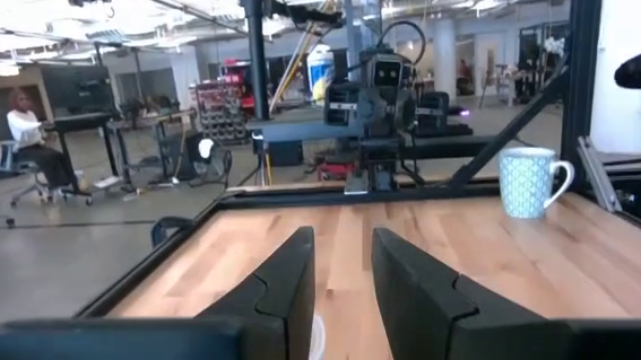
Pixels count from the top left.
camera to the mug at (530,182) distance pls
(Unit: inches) ~19.1 inches
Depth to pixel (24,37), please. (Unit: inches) ~133.4 inches
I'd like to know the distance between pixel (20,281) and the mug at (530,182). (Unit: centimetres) ~243.0 centimetres
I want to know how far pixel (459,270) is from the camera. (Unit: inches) ~15.3 inches
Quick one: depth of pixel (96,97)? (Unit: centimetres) ~348.9 centimetres
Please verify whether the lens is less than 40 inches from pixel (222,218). yes
